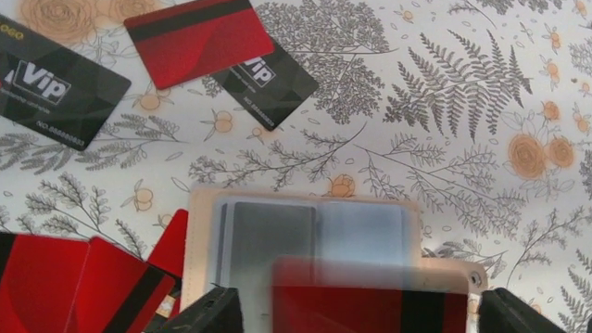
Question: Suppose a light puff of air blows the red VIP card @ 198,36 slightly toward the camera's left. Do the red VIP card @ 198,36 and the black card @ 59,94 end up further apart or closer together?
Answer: closer together

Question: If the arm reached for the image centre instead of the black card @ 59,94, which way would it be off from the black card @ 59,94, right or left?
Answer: right

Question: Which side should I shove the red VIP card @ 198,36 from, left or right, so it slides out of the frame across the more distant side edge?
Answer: left

